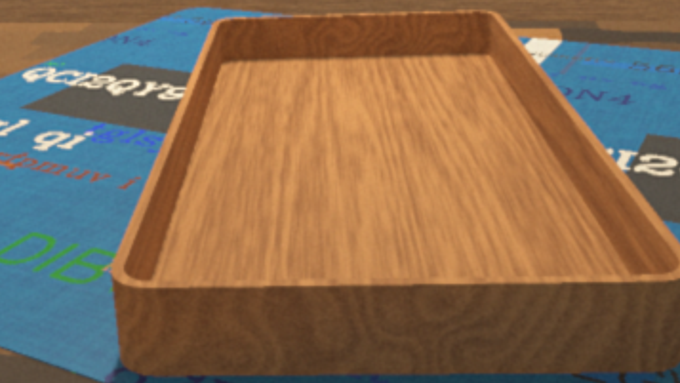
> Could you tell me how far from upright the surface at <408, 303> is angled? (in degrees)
0°.
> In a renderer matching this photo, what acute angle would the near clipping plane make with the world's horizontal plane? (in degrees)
66°.
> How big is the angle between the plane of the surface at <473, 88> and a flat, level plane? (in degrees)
0°.
